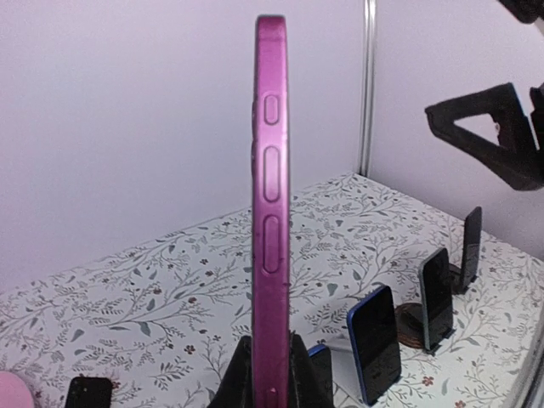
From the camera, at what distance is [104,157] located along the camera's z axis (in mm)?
519

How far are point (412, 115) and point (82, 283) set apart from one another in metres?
0.949

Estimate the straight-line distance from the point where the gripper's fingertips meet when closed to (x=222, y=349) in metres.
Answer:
0.346

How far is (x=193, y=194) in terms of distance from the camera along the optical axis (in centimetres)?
66.5

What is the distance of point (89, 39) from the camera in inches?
16.35

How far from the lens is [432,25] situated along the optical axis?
602mm

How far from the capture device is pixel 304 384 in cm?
6.3

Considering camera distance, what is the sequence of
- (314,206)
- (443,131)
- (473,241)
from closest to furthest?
(443,131), (473,241), (314,206)

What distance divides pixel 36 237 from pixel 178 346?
0.391m

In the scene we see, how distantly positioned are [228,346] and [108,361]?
0.192 m

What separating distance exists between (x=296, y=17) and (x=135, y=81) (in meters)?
0.430

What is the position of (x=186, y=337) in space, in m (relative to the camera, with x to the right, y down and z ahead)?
(-0.129, 0.215, 0.404)

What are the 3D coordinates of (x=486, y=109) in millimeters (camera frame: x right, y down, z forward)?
(132, -55, 137)

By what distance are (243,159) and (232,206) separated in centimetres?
12.4

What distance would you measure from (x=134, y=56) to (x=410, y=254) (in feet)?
2.285

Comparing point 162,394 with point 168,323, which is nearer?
point 162,394

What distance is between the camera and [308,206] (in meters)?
0.764

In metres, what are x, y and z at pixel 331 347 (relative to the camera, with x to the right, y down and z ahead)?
(0.092, 0.217, 0.382)

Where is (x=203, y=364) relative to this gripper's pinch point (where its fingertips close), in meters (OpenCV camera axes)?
(-0.094, 0.183, 0.268)

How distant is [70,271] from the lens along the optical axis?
529 millimetres

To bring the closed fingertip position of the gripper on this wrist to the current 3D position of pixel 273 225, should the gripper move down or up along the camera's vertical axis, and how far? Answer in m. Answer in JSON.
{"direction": "up", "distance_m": 0.047}

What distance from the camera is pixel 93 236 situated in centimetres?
55.4

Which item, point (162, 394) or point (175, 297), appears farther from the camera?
point (175, 297)

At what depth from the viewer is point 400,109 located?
0.788 metres

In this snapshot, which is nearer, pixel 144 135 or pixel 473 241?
pixel 473 241

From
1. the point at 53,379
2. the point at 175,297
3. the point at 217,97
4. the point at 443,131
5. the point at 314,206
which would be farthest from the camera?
the point at 314,206

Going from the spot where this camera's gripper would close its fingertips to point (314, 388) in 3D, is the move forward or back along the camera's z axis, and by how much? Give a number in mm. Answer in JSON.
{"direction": "back", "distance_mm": 33}
